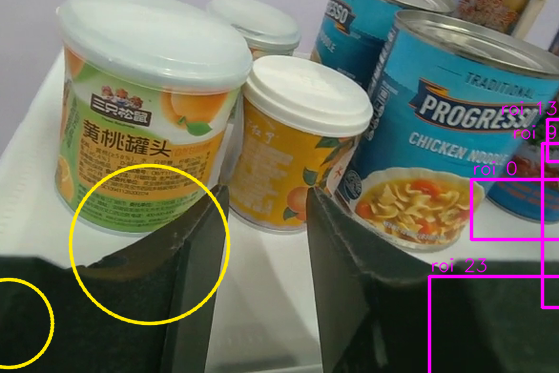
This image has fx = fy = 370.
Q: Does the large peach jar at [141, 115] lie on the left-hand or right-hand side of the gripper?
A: In this image, the large peach jar at [141, 115] sits on the gripper's left.
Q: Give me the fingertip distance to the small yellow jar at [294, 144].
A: The gap between the jaw tips and the small yellow jar at [294, 144] is about 30 millimeters.
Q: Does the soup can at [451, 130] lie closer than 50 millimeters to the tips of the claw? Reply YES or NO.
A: NO
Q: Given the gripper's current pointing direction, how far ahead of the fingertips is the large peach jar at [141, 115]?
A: Along the gripper's pointing direction, the large peach jar at [141, 115] lies ahead of the fingertips by 17 millimeters.
